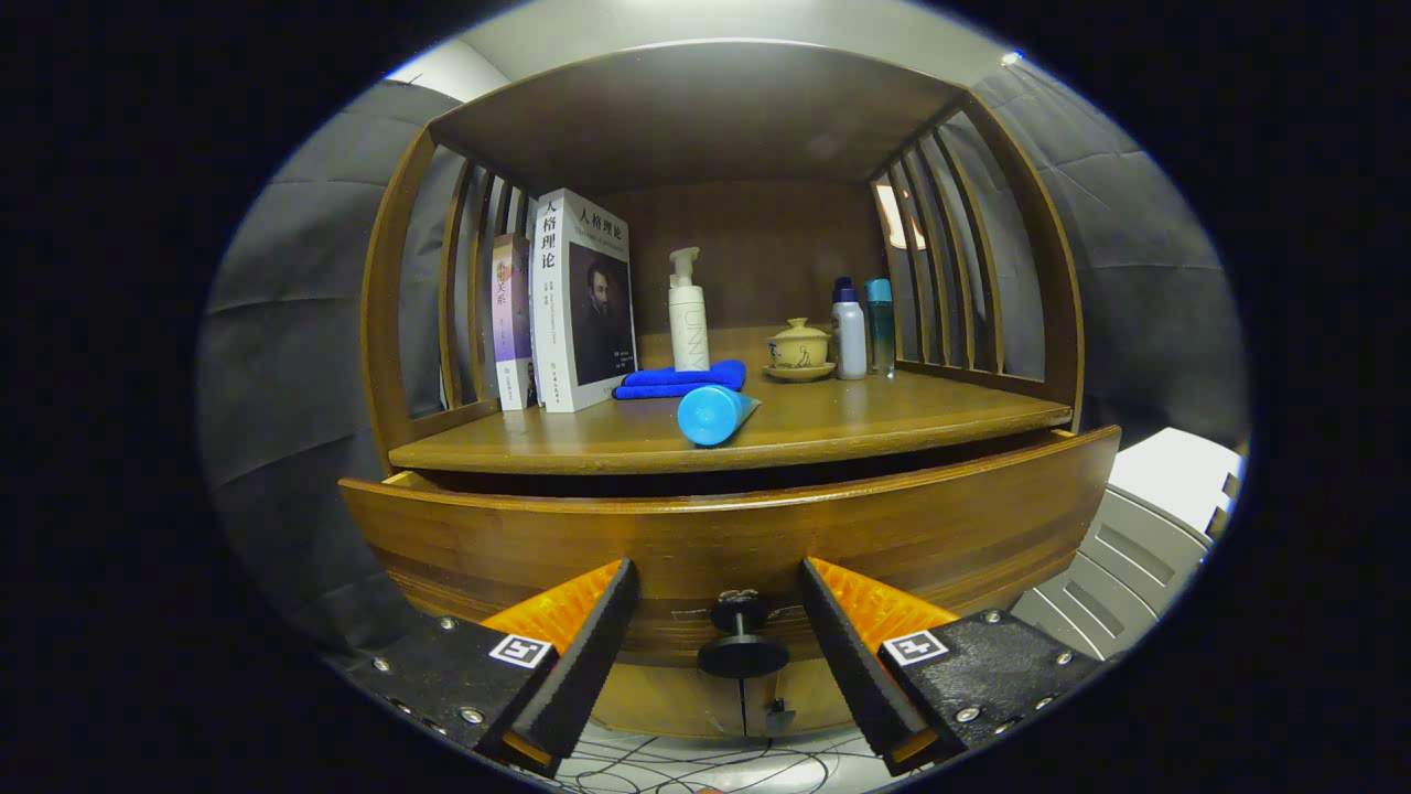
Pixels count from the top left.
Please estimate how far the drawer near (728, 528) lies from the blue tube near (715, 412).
3 in
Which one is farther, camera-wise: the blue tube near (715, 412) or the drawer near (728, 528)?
the blue tube
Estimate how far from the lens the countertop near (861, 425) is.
8 in
